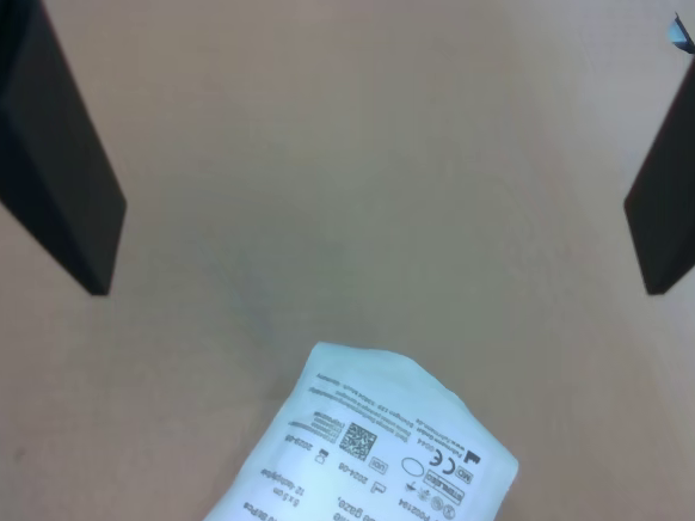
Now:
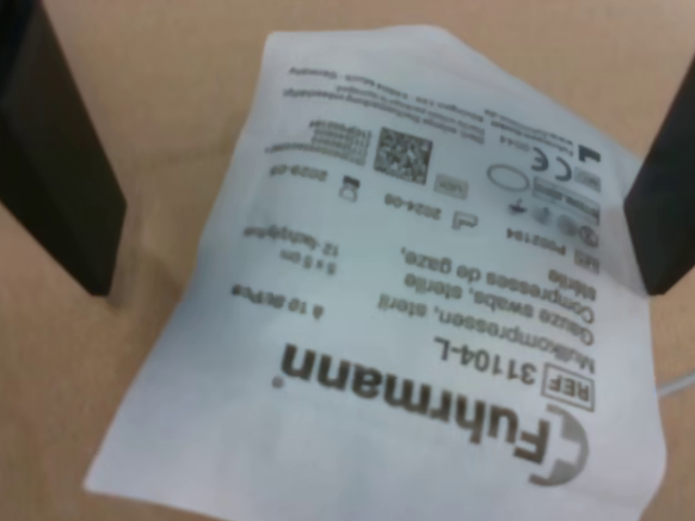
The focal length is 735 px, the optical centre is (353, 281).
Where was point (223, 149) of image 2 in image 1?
[280, 391]
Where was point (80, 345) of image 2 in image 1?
[175, 502]
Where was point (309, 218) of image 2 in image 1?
[297, 471]
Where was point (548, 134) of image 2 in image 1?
[448, 440]
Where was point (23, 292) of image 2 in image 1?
[153, 465]
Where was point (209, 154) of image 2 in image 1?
[271, 393]
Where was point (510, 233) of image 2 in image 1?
[401, 502]
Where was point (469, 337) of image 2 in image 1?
out of view
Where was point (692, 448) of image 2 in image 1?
out of view
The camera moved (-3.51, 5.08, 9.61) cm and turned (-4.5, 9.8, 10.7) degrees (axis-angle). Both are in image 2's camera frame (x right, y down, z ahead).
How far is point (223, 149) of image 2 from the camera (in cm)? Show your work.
Same point in image 1: (280, 391)
Lens distortion: small
With the camera's turn undone = (280, 391) rotated by (4.5, -9.8, -10.7) degrees = (169, 359)
Parallax in y = 359 - 149 = 210 px
Pixels from centre = 359 - 281 = 78 px
Depth = (focal length · move down - pixels from centre · move ahead) / parallax = (735 · 5.08 - 78 · 9.61) / 210 = (3733.8 - 749.58) / 210 = 2984.22 / 210 = 14.2 cm
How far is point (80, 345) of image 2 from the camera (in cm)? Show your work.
Same point in image 1: (175, 502)
Lens distortion: small
With the camera's turn undone = (175, 502) rotated by (4.5, -9.8, -10.7) degrees = (83, 492)
Parallax in y = 492 - 345 = 147 px
Pixels from centre = 492 - 281 = 211 px
Depth = (focal length · move down - pixels from centre · move ahead) / parallax = (735 · 5.08 - 211 · 9.61) / 147 = (3733.8 - 2027.71) / 147 = 1706.09 / 147 = 11.6 cm
